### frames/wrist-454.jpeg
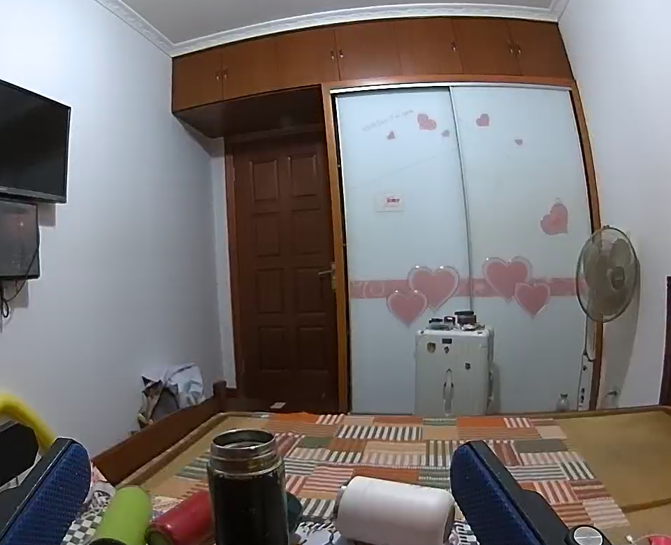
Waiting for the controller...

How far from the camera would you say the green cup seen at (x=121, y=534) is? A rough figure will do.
0.4m

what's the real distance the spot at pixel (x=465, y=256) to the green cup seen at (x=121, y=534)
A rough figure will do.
2.2m

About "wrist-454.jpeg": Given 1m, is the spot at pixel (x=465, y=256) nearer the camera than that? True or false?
false

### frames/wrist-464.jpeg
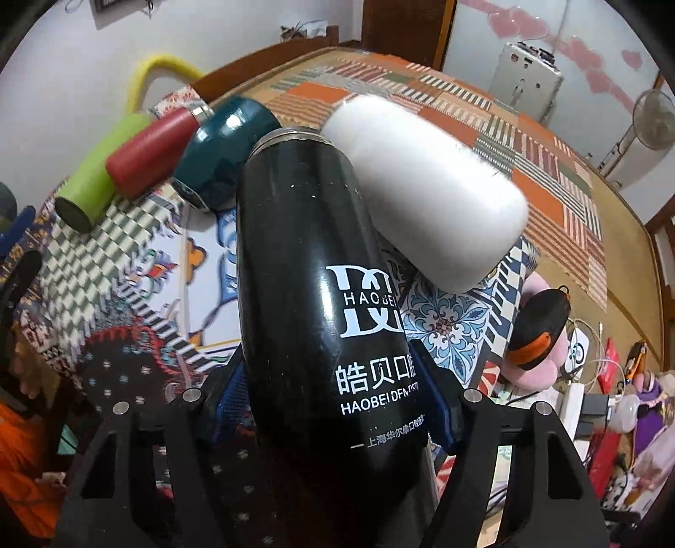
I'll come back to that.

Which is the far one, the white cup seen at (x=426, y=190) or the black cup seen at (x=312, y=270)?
the white cup

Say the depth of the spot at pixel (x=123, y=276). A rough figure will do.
0.2m

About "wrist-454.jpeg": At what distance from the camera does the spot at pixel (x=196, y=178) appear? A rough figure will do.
2.9m

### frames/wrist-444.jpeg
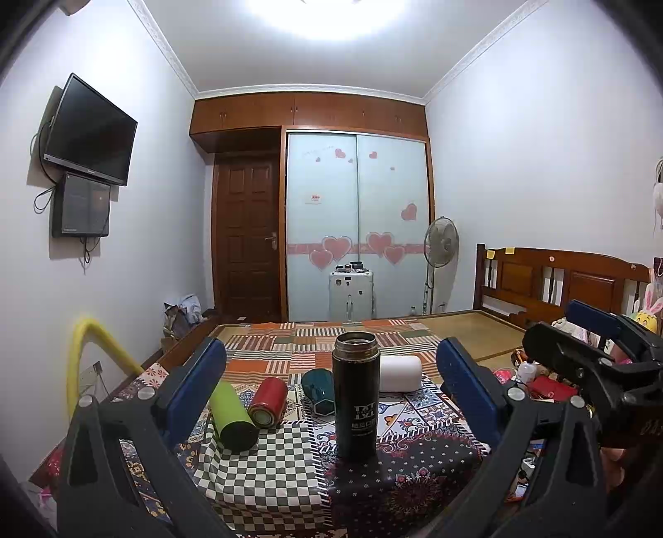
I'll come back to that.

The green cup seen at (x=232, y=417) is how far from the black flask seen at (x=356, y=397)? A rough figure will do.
0.2m

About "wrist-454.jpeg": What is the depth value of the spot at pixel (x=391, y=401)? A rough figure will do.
2.4m

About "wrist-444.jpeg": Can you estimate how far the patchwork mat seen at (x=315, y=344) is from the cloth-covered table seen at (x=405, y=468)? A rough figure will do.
1.0m

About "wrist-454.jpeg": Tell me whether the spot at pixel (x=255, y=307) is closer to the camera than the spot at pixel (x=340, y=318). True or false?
false

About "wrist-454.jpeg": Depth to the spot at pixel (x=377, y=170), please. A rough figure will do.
2.4m

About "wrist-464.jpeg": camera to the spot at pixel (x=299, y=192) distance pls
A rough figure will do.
0.1m

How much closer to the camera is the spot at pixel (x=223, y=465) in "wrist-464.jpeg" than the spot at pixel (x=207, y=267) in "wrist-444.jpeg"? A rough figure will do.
2.7m

